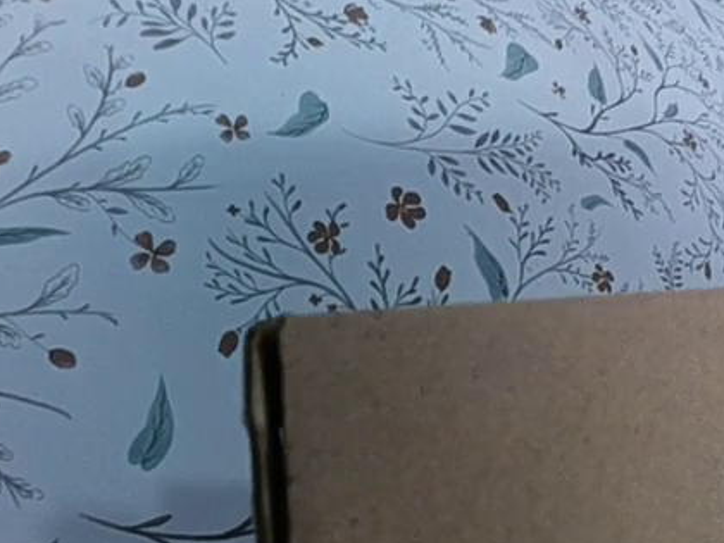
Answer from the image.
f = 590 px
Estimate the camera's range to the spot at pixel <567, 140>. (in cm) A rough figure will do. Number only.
28
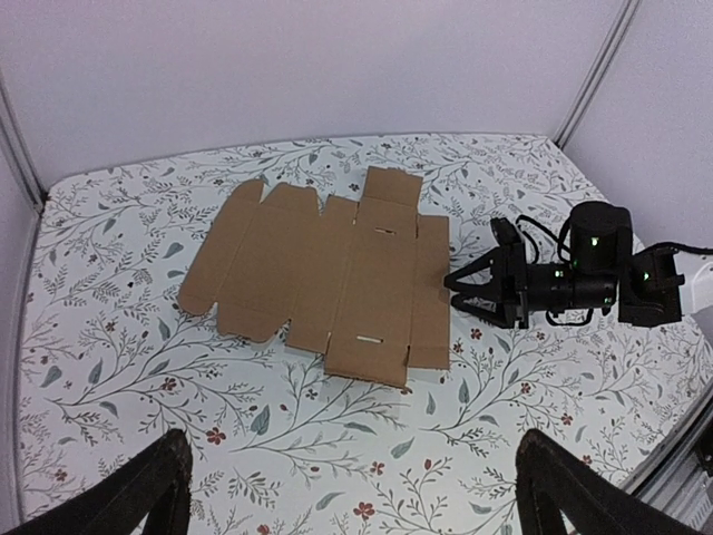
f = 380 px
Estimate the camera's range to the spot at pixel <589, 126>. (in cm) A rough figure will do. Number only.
81
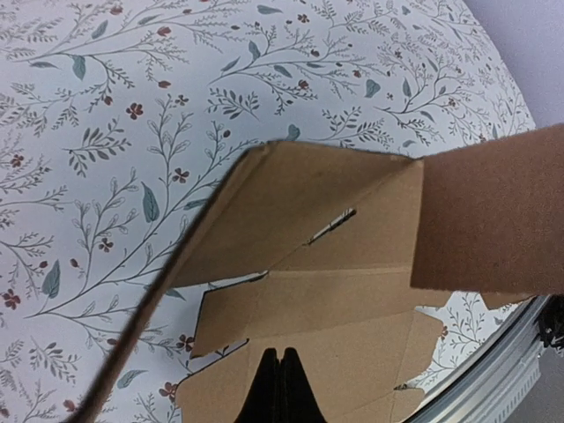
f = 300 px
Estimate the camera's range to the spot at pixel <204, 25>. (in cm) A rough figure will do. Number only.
29
